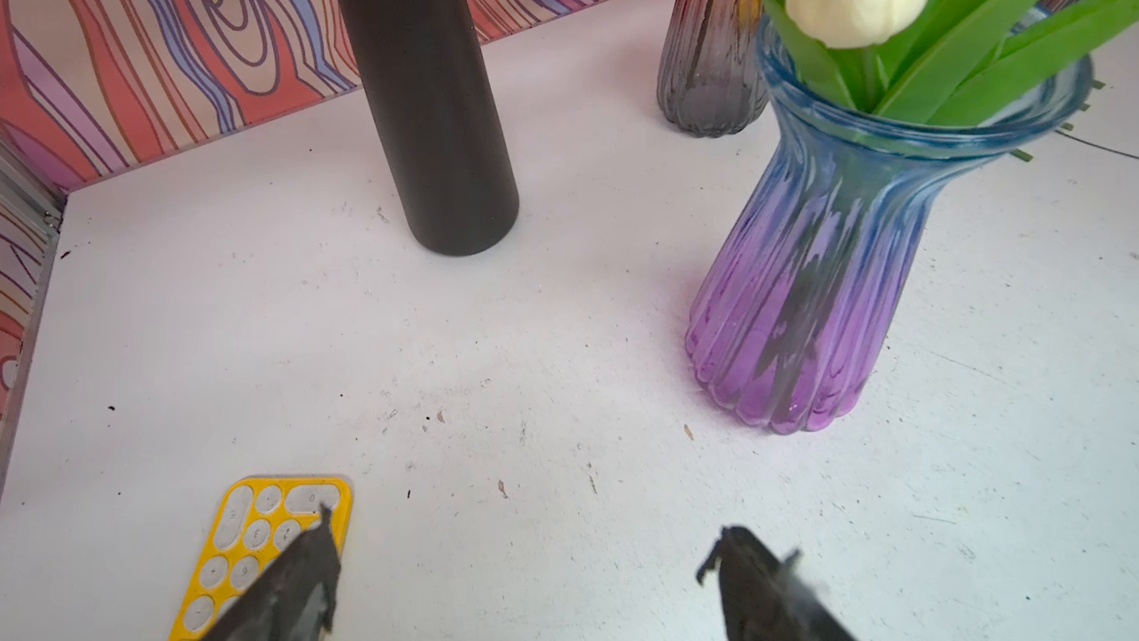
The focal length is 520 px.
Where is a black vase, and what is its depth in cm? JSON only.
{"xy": [405, 11], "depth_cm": 29.6}
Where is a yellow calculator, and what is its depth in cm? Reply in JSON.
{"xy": [270, 508], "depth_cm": 32.9}
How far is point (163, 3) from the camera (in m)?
0.518
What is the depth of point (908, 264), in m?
0.231
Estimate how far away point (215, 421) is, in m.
0.376
